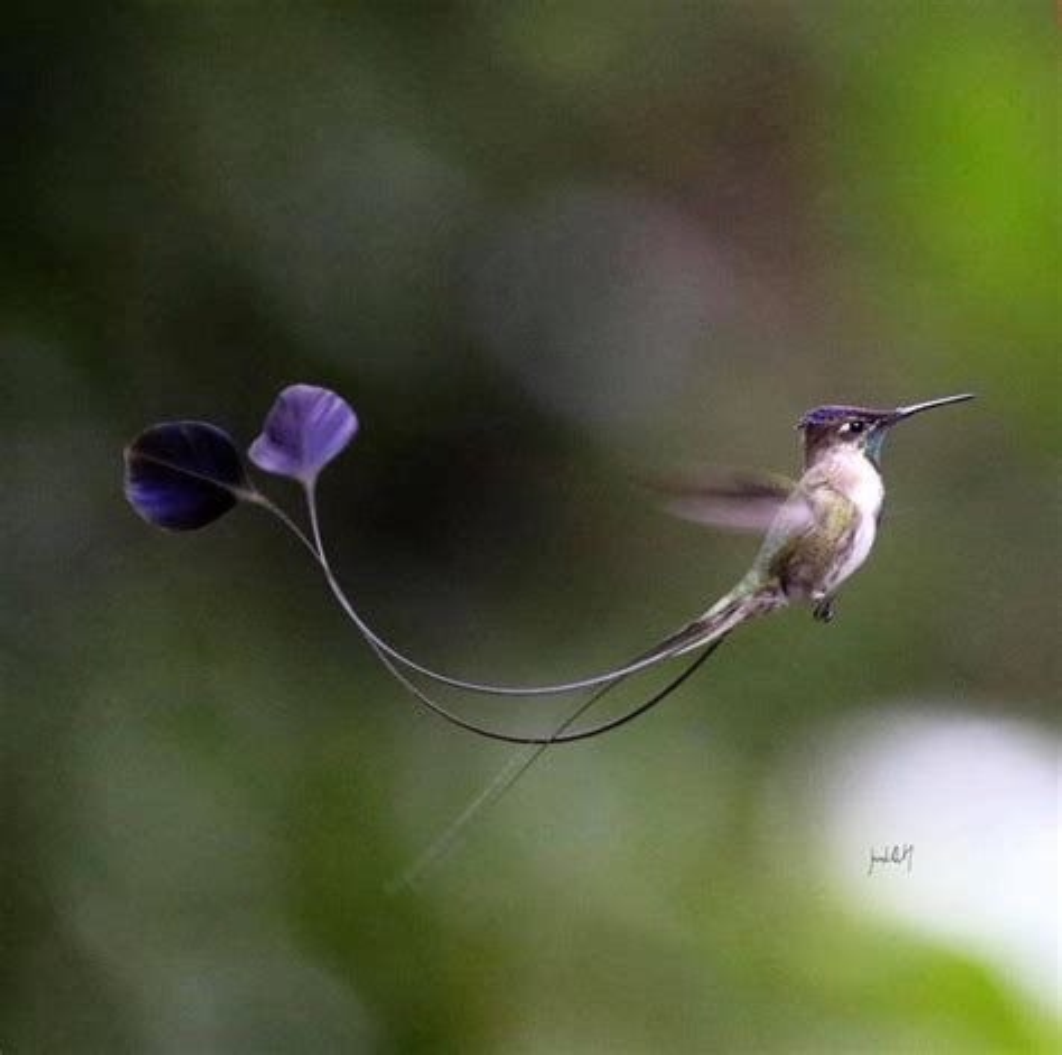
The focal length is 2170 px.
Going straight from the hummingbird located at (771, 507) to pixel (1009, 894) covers 0.113 meters.
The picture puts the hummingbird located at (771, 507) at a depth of 0.421 meters.
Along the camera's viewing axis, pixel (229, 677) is 0.479 meters out.
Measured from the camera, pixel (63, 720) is 0.471 meters away.
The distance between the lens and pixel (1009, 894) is 0.470 meters.
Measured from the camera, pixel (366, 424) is 0.487 meters away.
